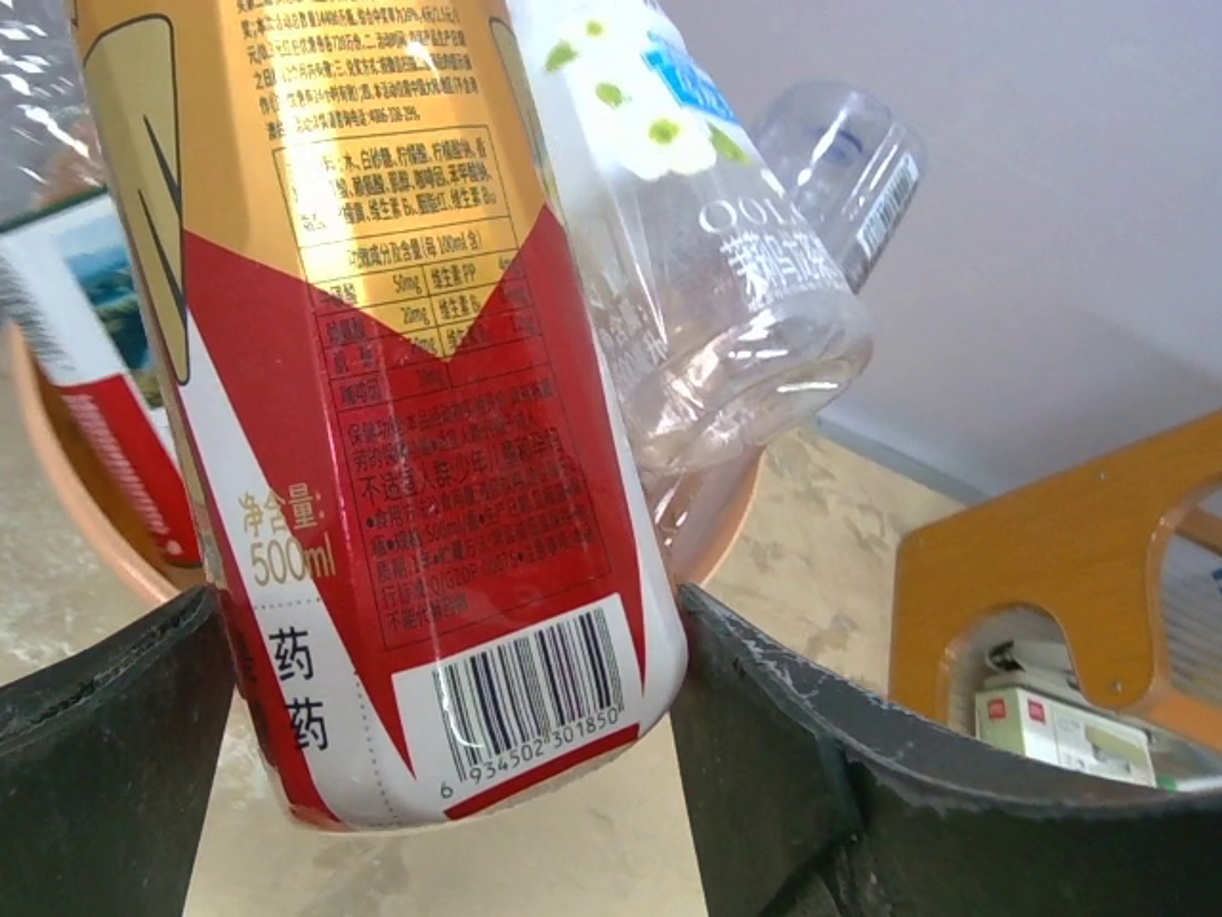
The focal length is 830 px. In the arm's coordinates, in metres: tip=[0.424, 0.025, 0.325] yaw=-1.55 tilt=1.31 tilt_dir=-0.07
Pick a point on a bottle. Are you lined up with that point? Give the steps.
Bottle: at (438, 577)
Where the gripper would land if lowered straight down: (452, 600)
Gap right in the picture ≈ -0.014 m
Gap up in the picture ≈ -0.010 m, after correcting for the viewing angle (in raw pixels, the point is above the landing spot)
Picture right, in the arm's axes = (cos(yaw), sin(yaw)) = (cos(-1.55), sin(-1.55)) = (0.021, -1.000)
Picture up, in the arm's axes = (-sin(yaw), cos(yaw)) = (1.000, 0.021)
Move = gap right * picture right + gap up * picture up = -0.014 * (0.021, -1.000) + (-0.010) * (1.000, 0.021) = (-0.010, 0.014) m
New position = tip + move = (0.424, 0.025) + (-0.010, 0.014) = (0.414, 0.039) m
Distance to move = sqrt((-0.010)^2 + 0.014^2) = 0.017 m
Lined up (within 0.02 m)? 0.017 < 0.02, so yes
